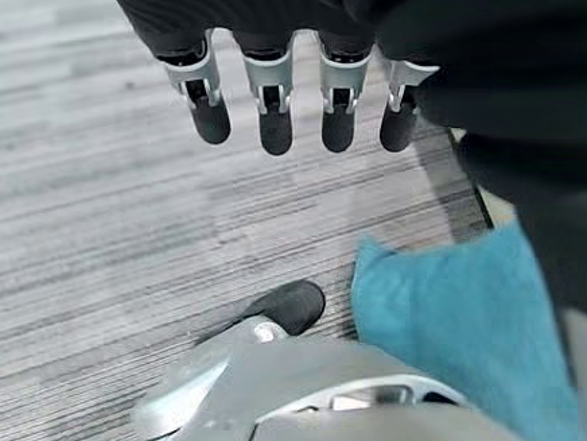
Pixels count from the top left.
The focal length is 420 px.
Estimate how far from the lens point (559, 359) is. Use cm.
Looking through the camera, point (559, 359) is about 29.4 cm away.
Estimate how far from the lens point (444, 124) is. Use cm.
Looking through the camera, point (444, 124) is about 7.1 cm away.
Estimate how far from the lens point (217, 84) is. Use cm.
Looking through the camera, point (217, 84) is about 15.2 cm away.
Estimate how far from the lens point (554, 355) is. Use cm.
Looking through the camera, point (554, 355) is about 29.6 cm away.
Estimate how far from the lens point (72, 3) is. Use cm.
Looking through the camera, point (72, 3) is about 68.3 cm away.
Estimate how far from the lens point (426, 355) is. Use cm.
Looking through the camera, point (426, 355) is about 39.6 cm away.
